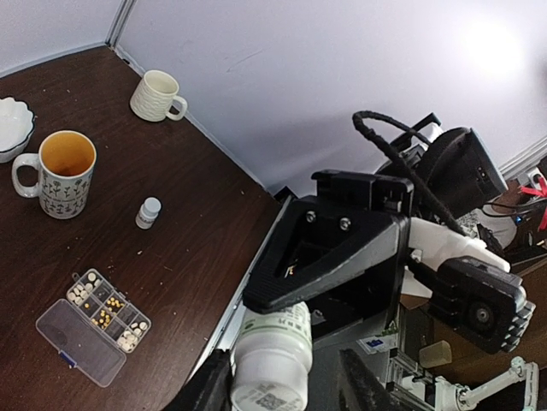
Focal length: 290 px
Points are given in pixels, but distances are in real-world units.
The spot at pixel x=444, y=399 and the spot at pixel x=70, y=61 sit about 1457 mm from each other.
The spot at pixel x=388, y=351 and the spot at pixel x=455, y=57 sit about 777 mm from each other.
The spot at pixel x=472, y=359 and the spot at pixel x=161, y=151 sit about 2728 mm from each other.
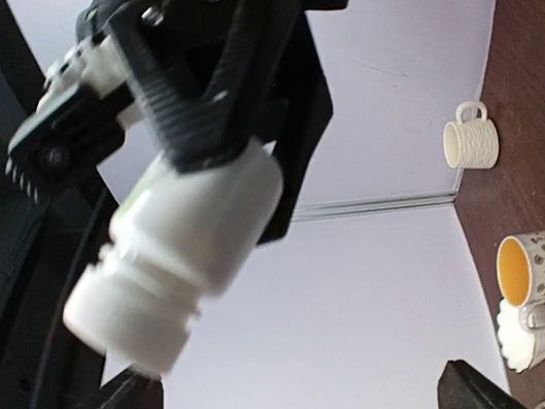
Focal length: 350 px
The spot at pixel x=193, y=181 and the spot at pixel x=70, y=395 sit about 2881 mm from each other.
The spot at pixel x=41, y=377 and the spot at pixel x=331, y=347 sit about 2171 mm from each other.
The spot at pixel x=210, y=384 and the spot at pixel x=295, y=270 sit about 354 mm from each other.
